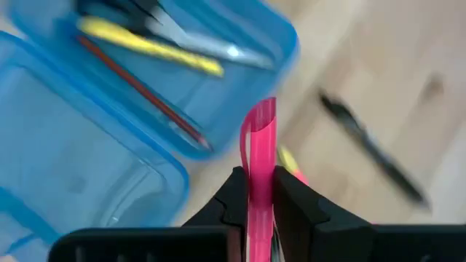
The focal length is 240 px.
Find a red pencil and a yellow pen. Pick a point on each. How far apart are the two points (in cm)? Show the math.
Red pencil: pixel (142, 90), depth ≈ 21.2 cm
Yellow pen: pixel (149, 45), depth ≈ 20.4 cm
Difference across the image ≈ 3.9 cm
Depth difference = 21.2 − 20.4 = 0.8 cm
Distance = √(difference across the image² + depth difference²) = √(3.9² + 0.8²) = 4.0 cm
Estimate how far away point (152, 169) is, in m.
0.20
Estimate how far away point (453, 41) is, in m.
0.23
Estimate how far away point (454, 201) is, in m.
0.21
